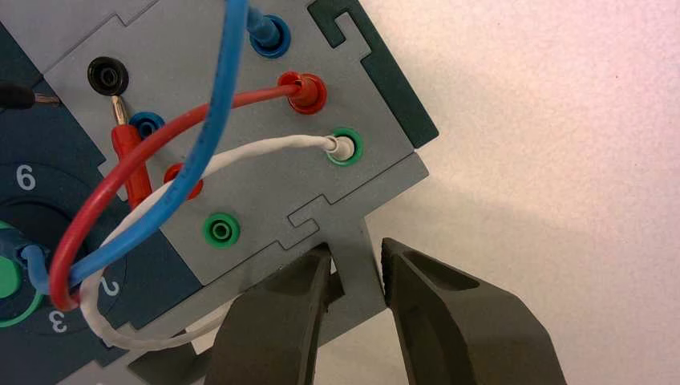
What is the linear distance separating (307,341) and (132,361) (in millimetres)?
123

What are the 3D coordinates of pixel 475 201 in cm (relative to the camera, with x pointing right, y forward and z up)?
(7.3, 18.1, -0.6)

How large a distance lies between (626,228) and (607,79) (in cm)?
7.8

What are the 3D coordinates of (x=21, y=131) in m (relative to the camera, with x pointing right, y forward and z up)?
(-0.122, 0.130, 0.023)

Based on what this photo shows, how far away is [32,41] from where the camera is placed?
123mm

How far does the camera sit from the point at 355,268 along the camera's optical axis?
132 mm

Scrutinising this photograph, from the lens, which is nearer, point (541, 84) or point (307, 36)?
point (307, 36)

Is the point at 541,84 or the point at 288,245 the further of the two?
the point at 541,84

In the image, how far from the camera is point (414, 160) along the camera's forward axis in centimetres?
12.4

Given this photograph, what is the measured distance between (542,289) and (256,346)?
17.7 centimetres

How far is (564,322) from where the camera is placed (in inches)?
7.45

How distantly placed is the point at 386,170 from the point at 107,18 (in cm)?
11.3

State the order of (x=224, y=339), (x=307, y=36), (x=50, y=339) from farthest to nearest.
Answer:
1. (x=50, y=339)
2. (x=307, y=36)
3. (x=224, y=339)

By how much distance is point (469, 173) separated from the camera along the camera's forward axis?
179 mm

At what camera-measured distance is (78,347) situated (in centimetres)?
14.7

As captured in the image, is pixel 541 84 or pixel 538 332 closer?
pixel 538 332

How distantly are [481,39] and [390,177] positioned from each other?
3.80 inches

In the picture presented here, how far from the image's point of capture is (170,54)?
0.121 metres

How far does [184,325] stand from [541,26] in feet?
0.702

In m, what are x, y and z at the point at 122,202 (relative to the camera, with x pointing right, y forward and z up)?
(-0.085, 0.134, -0.005)

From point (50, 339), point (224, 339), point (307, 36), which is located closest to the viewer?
point (224, 339)

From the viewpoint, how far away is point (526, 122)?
172 millimetres

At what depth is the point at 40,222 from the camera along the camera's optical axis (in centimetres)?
13.5
